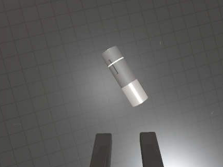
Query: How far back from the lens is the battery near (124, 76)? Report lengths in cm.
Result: 19.5
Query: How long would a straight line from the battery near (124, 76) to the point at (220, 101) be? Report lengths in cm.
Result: 13.3
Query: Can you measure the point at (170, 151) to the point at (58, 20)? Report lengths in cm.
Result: 20.9
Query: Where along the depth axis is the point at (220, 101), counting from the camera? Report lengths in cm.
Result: 21.9
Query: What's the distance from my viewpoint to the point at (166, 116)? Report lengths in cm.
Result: 21.6
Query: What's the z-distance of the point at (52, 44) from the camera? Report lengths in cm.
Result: 21.4
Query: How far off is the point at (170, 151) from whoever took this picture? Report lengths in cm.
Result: 21.6
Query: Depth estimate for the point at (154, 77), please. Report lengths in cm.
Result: 21.7
